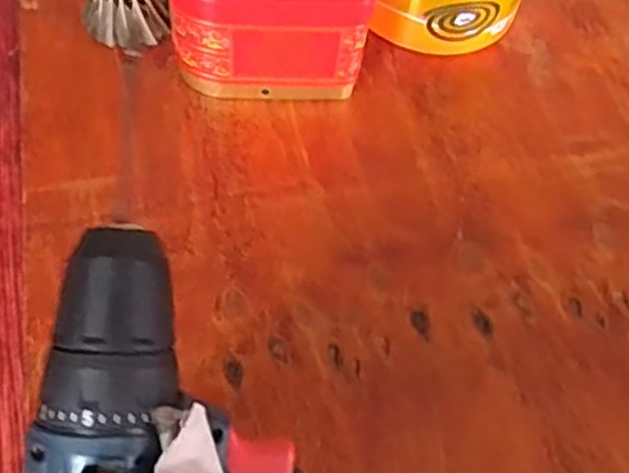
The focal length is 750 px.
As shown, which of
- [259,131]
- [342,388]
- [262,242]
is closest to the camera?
[342,388]

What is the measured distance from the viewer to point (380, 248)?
48.2 cm

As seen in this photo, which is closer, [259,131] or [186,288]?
[186,288]

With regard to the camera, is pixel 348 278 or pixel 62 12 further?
pixel 62 12

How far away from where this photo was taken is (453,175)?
20.31 inches

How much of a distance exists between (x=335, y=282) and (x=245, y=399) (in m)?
0.09

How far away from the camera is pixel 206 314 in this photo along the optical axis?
45.0cm

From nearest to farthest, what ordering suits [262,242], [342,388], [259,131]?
[342,388], [262,242], [259,131]

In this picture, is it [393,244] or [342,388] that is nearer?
[342,388]

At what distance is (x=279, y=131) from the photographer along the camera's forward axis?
525 millimetres

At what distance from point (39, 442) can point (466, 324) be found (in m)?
0.28

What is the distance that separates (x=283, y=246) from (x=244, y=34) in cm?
14.3

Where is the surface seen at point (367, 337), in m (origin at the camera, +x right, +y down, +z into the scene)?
(0.031, 0.059, 0.451)

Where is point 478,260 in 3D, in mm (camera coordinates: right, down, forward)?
(104, 15, 482)

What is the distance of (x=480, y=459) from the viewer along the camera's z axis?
0.42m

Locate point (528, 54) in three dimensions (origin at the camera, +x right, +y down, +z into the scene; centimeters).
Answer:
(16.7, -14.2, 58.4)

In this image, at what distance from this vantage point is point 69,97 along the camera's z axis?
52.1 centimetres

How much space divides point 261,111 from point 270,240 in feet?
0.35

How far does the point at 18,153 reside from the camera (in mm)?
497

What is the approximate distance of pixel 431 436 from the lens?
42.4cm

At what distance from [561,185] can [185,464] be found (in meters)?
0.36

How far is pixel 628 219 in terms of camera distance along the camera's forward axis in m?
0.51

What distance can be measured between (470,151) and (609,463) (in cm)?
21.7
